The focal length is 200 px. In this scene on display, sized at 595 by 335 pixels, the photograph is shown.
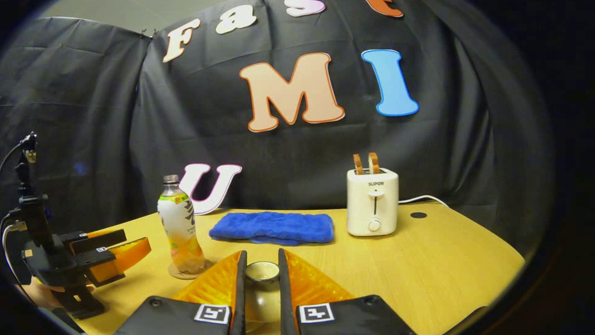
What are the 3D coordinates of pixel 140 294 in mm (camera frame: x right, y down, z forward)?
(-254, 256, 183)

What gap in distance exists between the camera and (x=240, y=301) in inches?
2.86

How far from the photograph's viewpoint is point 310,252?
0.407m

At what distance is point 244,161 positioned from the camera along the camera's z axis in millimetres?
809

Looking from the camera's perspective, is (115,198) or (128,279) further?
(115,198)

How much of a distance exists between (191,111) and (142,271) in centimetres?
84.7

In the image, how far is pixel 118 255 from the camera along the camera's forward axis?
5.50 inches

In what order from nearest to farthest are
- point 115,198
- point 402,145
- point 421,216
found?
point 421,216 → point 402,145 → point 115,198

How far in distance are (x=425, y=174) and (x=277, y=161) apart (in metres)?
0.587

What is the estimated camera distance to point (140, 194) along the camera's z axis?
929mm

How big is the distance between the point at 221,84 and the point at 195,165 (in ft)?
1.502

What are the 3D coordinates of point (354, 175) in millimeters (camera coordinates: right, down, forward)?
(148, 23, 488)

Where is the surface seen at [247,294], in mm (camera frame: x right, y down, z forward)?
(-27, 91, 96)

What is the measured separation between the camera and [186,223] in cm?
27.8

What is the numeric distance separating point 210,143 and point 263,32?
679mm

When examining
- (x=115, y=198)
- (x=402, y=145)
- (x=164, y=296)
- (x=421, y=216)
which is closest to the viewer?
(x=164, y=296)

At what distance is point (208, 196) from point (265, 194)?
284mm

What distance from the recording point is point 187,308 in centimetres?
5.4

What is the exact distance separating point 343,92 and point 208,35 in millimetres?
882

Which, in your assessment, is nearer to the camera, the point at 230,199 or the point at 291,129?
the point at 291,129

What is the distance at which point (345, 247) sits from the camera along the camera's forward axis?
418mm

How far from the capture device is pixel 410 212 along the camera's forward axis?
0.573 m

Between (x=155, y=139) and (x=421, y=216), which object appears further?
(x=155, y=139)
